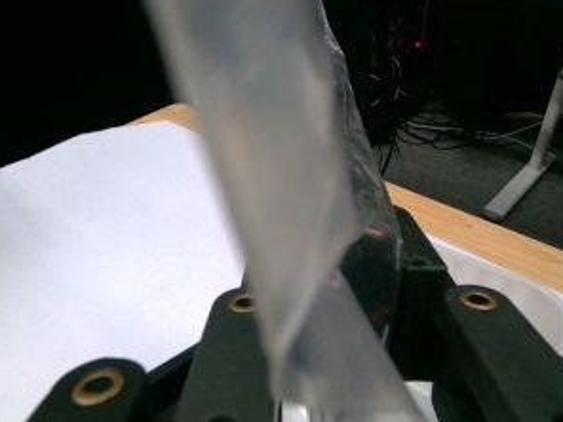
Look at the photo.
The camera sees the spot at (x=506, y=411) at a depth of 4.9 centimetres.
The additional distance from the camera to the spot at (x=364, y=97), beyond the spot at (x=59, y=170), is 111.0 centimetres.
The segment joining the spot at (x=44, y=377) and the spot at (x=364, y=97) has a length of 155.0 centimetres.
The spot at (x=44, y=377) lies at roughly 31.3 centimetres from the camera.
